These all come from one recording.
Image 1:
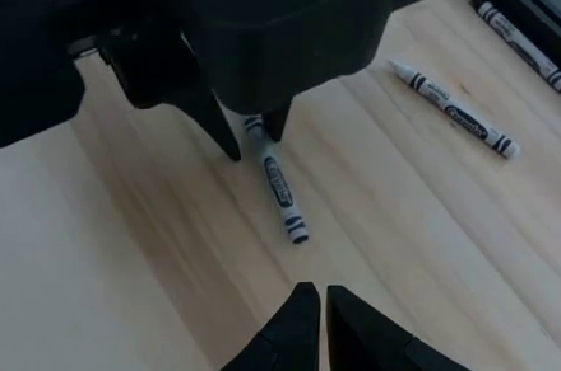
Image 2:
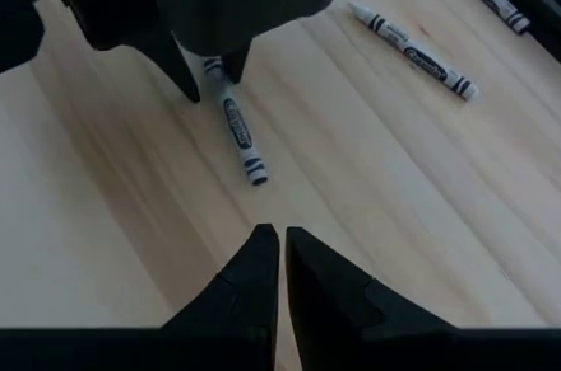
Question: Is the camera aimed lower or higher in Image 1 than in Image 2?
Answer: Higher.

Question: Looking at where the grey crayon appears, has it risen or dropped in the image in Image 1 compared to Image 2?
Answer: Dropped.

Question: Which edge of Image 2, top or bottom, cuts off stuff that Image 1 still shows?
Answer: Top.

